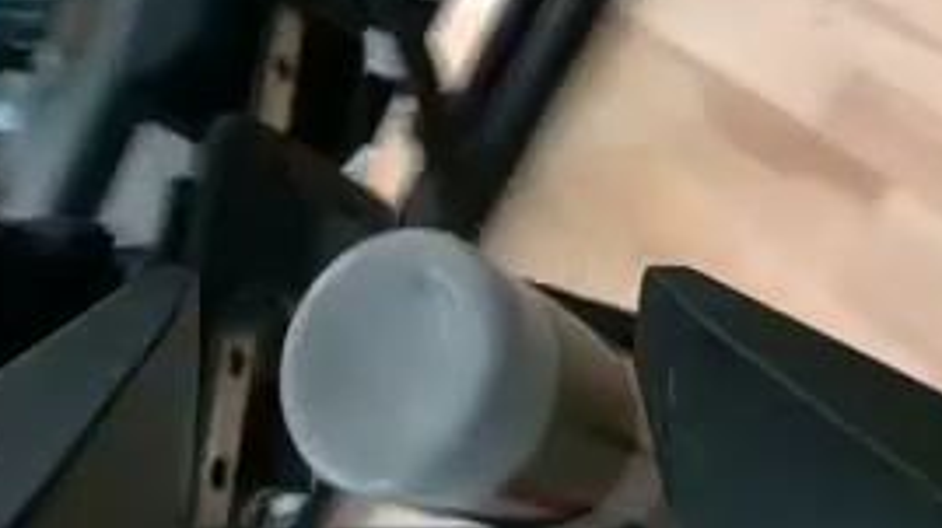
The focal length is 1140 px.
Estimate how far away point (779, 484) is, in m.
0.080
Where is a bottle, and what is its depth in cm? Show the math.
Position in the image: (425, 372)
Edges: (454, 516), (494, 268)
Apparent span = √((494 - 454)² + (516 - 268)²) = 251 px
Physical span ≈ 3.0 cm
Depth = focal length × physical span / apparent span = 1140 × 3.0 / 251 = 13.6 cm
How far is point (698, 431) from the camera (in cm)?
9.3
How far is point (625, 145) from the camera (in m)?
0.521
